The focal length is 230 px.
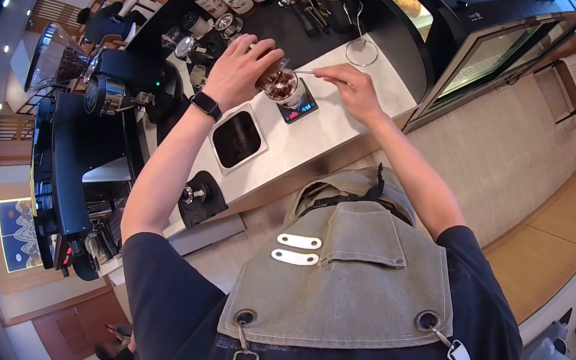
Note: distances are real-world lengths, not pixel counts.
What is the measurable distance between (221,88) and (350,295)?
0.346 metres

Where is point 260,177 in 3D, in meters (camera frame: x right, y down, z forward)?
(-0.078, -0.008, 0.622)

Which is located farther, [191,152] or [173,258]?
[191,152]

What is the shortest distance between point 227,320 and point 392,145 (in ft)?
1.227

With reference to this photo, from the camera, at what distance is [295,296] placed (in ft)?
0.730

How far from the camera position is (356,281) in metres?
0.221

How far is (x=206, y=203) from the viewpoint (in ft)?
2.238

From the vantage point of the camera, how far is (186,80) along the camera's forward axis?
724mm

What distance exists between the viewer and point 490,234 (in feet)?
3.456

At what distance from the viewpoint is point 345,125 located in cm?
53.7

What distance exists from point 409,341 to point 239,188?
0.571m

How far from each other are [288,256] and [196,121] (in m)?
0.246

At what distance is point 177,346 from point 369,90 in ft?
1.493

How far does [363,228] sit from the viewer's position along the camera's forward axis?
0.316m

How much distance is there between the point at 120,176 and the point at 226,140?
40.6 cm

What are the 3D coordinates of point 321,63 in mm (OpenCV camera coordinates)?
(90, -320, 553)

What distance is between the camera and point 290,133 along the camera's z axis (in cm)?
59.2

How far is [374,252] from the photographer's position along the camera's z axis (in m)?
0.256

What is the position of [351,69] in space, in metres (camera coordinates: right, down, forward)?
(0.112, -0.202, 0.360)
